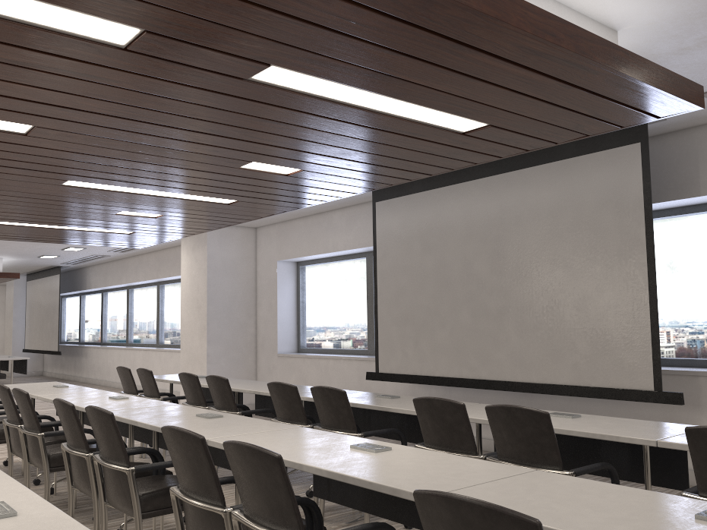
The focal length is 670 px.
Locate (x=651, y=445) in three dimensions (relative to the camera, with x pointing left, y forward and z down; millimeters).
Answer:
(-1383, 3128, 836)

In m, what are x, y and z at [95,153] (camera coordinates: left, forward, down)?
(1.67, 4.35, -0.72)

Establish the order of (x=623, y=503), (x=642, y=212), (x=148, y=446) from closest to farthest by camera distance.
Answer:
(x=623, y=503), (x=642, y=212), (x=148, y=446)

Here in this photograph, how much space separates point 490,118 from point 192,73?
1656 millimetres

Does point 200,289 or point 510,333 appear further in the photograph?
point 200,289

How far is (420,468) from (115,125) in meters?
2.51

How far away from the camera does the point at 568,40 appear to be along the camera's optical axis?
281 cm

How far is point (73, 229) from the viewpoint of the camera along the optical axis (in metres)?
7.70

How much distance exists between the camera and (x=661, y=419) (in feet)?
18.7

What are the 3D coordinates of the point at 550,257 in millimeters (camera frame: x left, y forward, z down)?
(-1717, 5867, -63)

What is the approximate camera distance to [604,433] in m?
3.33

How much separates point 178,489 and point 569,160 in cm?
430

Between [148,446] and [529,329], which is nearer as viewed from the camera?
[529,329]

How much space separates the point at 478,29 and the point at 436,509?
5.95 ft

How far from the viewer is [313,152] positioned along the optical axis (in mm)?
4404

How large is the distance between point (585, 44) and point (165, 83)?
6.17 feet

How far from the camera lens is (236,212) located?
666 cm

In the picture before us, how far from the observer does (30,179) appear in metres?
5.06

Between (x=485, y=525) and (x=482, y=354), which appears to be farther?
(x=482, y=354)

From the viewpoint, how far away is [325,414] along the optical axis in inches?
177

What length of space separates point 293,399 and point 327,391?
0.44 metres

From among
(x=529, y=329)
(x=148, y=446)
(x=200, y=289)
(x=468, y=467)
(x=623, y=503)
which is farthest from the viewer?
(x=200, y=289)

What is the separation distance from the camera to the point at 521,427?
3.24 meters
